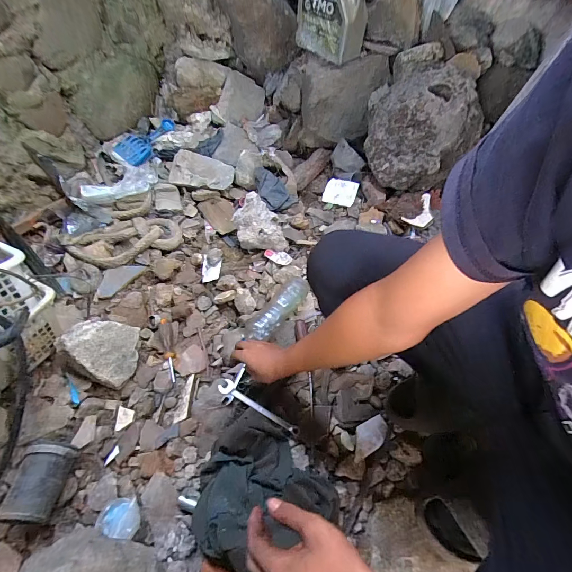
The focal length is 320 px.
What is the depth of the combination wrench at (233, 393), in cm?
64.9
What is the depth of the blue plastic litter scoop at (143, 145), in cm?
109.7
